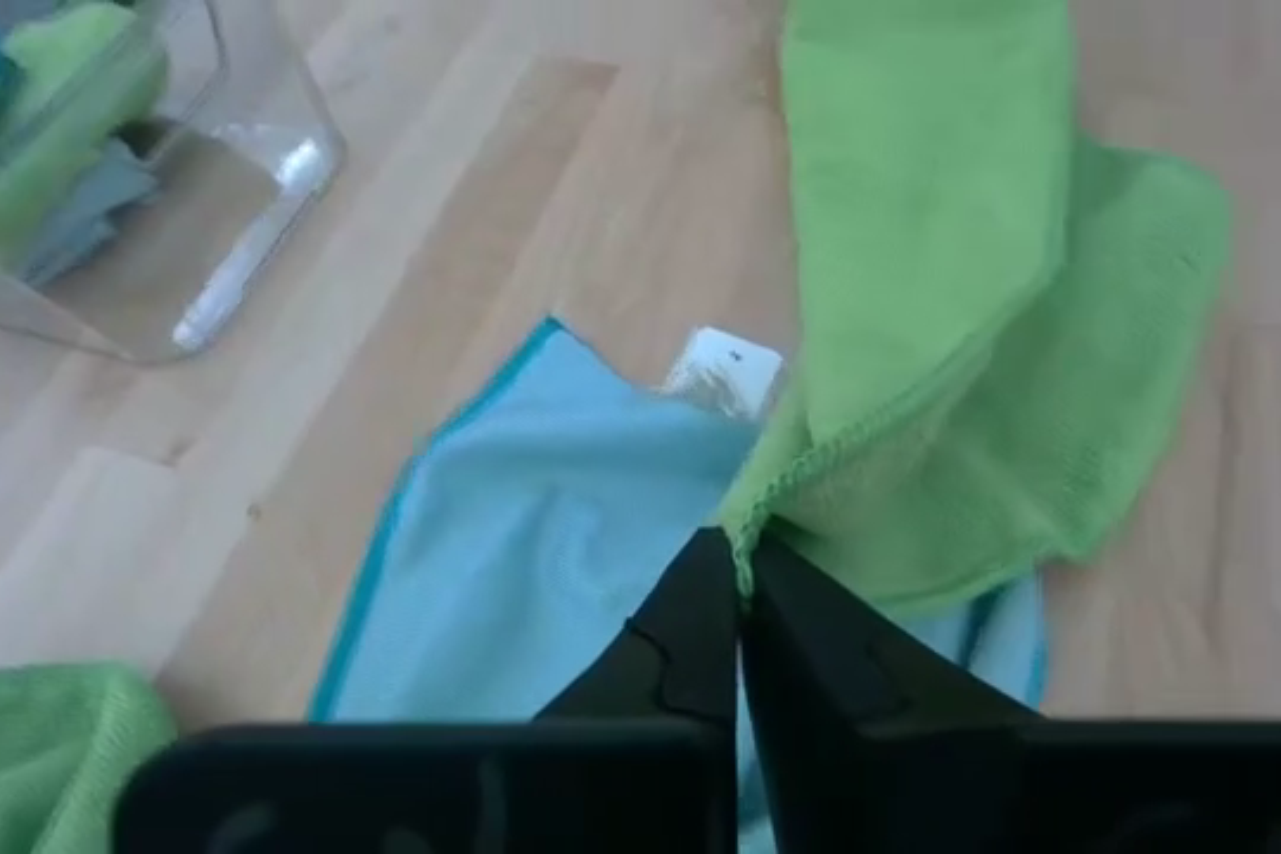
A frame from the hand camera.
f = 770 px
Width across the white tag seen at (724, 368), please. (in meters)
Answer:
0.036
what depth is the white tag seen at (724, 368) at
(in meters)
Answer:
0.276
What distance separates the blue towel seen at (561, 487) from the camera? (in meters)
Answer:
0.250
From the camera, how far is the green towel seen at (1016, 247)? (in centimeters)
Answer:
24.6
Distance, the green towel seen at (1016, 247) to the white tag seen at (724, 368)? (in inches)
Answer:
4.1
